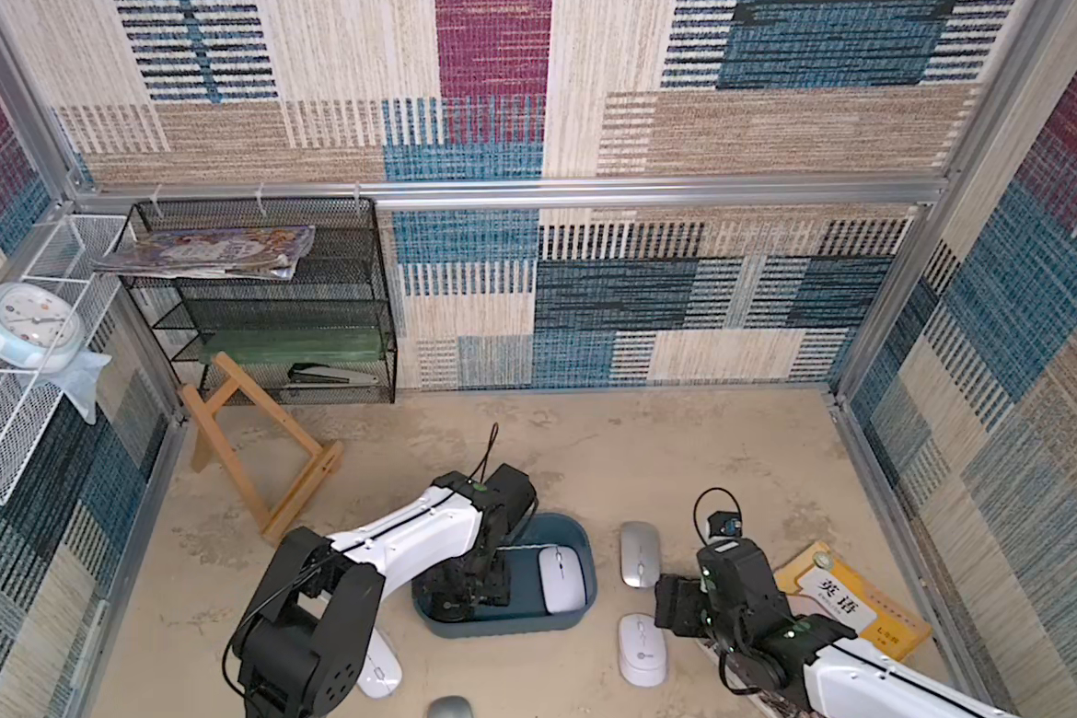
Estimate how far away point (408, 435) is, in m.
1.172
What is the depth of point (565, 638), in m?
0.941
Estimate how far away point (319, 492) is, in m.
1.067
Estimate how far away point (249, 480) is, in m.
0.962
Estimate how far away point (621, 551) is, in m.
1.009
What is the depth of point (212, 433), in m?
0.927
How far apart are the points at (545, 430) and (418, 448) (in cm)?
21.6
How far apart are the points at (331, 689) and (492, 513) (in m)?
0.253
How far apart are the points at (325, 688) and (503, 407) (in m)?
0.746
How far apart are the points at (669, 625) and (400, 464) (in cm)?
51.0
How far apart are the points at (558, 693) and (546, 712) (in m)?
0.033
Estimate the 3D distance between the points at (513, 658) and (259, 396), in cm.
50.7
